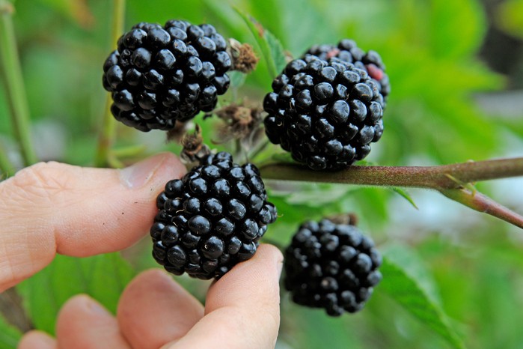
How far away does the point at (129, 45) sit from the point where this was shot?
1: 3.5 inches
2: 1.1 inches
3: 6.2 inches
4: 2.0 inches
3
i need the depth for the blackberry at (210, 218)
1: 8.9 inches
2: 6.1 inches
2
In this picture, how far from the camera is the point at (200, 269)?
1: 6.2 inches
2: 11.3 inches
1
